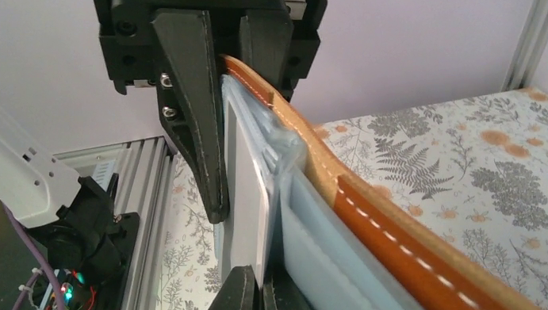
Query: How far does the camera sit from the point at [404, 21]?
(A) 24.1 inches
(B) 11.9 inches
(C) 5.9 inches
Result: (A)
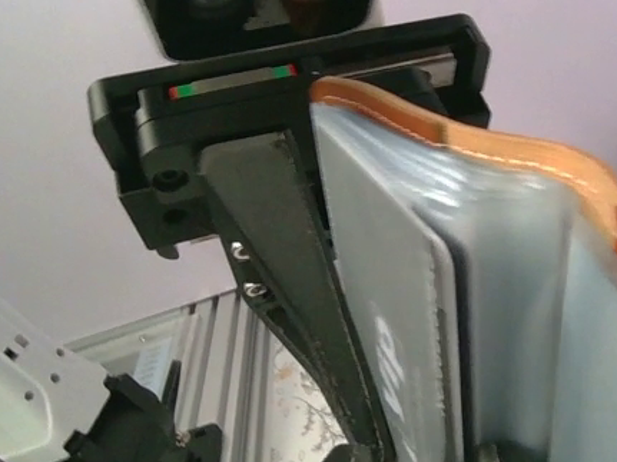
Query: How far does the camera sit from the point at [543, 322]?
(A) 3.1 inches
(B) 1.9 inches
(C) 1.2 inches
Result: (A)
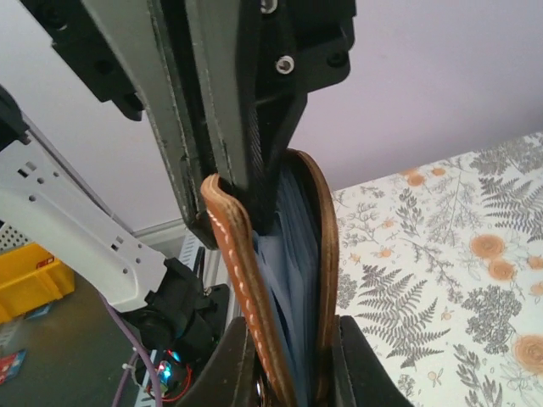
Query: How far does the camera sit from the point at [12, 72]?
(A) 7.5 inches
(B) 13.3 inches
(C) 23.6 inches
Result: (C)
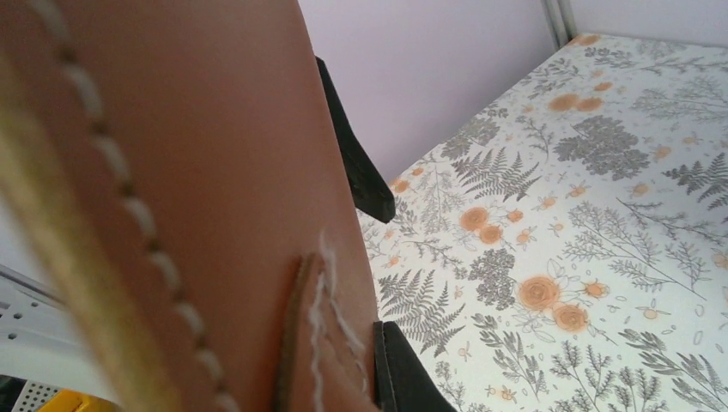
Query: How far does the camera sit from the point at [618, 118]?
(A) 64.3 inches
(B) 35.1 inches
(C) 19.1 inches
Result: (C)
